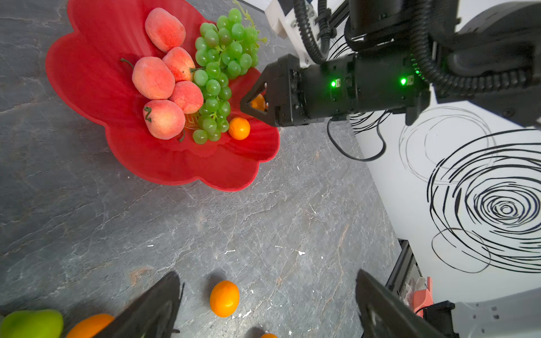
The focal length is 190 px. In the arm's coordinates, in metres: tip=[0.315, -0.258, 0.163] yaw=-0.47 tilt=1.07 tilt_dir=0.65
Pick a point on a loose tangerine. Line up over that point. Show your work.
Loose tangerine: pixel (224, 298)
Where the gripper would land: (179, 271)
Offset right in the picture ≈ 0.043 m
Offset up in the picture ≈ -0.024 m
Picture right, in the arm's axes = (cos(yaw), sin(yaw)) = (cos(-0.47), sin(-0.47)) = (0.892, -0.453)
Picture up, in the arm's axes = (-sin(yaw), cos(yaw)) = (0.453, 0.892)
Move = offset right × picture right + offset up × picture up = 0.043 × (0.892, -0.453) + (-0.024) × (0.453, 0.892) = (0.027, -0.041) m
New position = tip + move = (0.315, -0.258) + (0.027, -0.041) = (0.342, -0.299) m
Length of the move = √(0.027² + (-0.041)²) = 0.049 m
Already lined up (within 0.02 m)? 0.049 ≥ 0.02, so no
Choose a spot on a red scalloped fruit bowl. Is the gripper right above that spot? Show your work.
Red scalloped fruit bowl: pixel (182, 164)
Where the gripper would land: (179, 271)
Offset right in the picture ≈ -0.023 m
Offset up in the picture ≈ 0.106 m
Picture right, in the arm's axes = (cos(yaw), sin(yaw)) = (cos(-0.47), sin(-0.47)) = (0.892, -0.453)
Picture up, in the arm's axes = (-sin(yaw), cos(yaw)) = (0.453, 0.892)
Move = offset right × picture right + offset up × picture up = -0.023 × (0.892, -0.453) + 0.106 × (0.453, 0.892) = (0.028, 0.105) m
New position = tip + move = (0.315, -0.258) + (0.028, 0.105) = (0.343, -0.153) m
Length of the move = √(0.028² + 0.105²) = 0.109 m
Lined up (within 0.02 m)? 0.109 ≥ 0.02, so no
